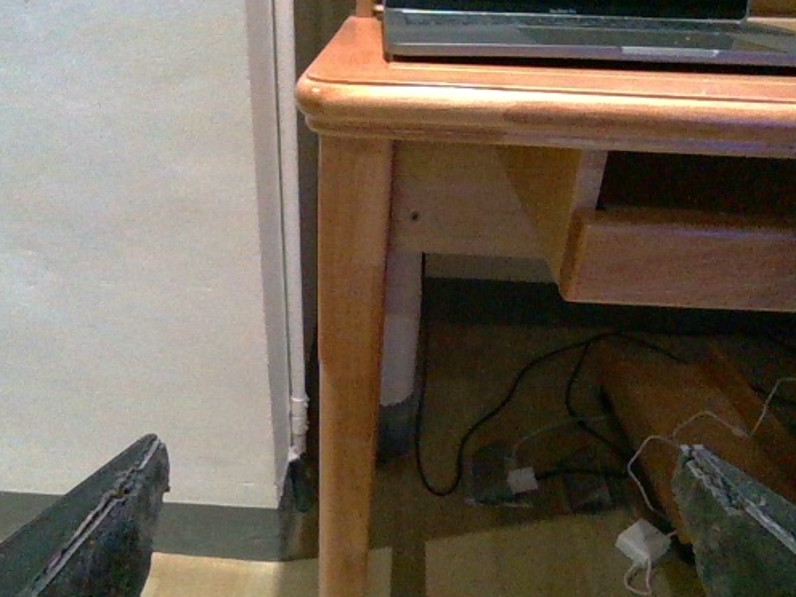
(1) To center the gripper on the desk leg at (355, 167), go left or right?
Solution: Confirmed: left.
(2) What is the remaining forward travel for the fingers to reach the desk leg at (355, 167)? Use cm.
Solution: About 25.6 centimetres along the axis.
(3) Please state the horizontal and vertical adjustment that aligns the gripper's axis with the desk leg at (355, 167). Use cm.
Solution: It's 1.3 centimetres left and 2.5 centimetres down in the gripper's frame.
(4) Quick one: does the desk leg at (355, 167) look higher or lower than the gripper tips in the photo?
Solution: In the photo, the desk leg at (355, 167) appears higher than the gripper tips.
